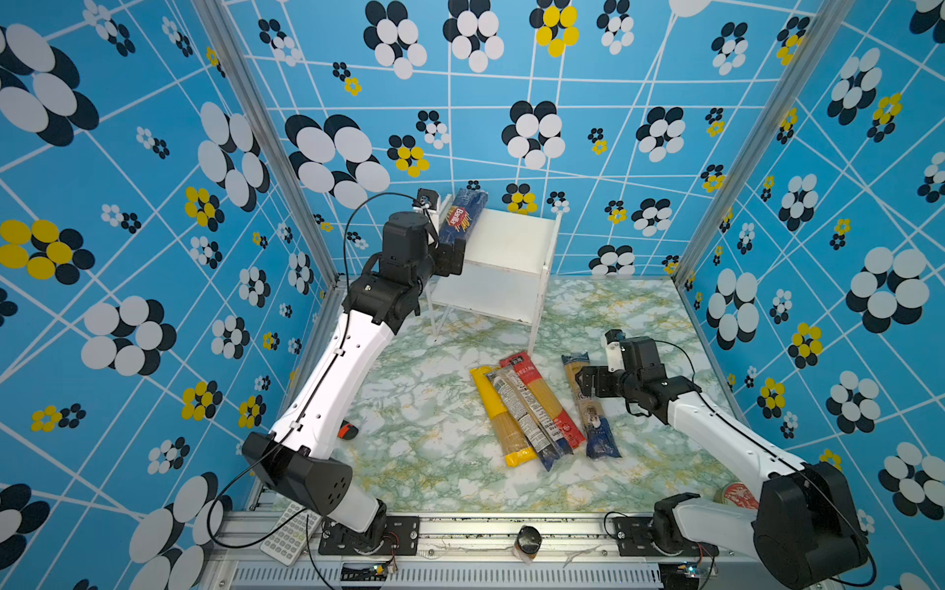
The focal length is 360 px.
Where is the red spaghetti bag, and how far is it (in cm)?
(519, 363), 97.8 cm
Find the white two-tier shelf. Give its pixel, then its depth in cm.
(503, 272), 78.8 cm
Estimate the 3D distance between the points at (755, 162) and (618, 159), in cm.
33.3
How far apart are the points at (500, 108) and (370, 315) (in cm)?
65.2
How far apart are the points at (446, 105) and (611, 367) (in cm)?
71.2
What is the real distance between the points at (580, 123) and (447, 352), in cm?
69.0
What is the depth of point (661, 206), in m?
1.059
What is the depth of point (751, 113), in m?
0.854
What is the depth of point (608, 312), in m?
1.131
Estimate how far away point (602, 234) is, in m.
1.142
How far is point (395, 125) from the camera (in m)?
0.888
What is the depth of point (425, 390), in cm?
97.1
